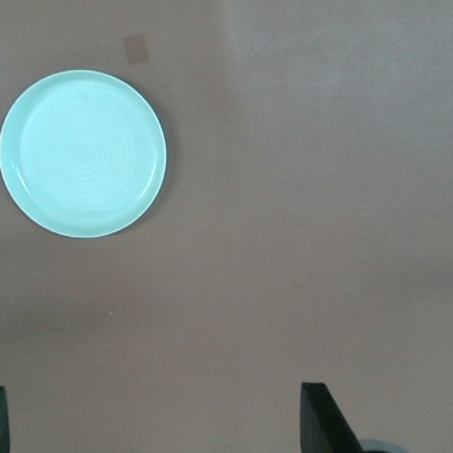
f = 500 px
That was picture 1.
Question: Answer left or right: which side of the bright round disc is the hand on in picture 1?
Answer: right

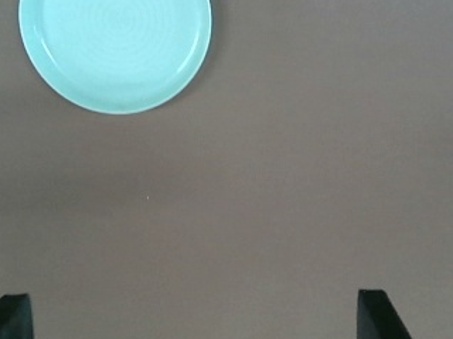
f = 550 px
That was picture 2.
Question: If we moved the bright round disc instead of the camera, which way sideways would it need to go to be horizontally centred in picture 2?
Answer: right

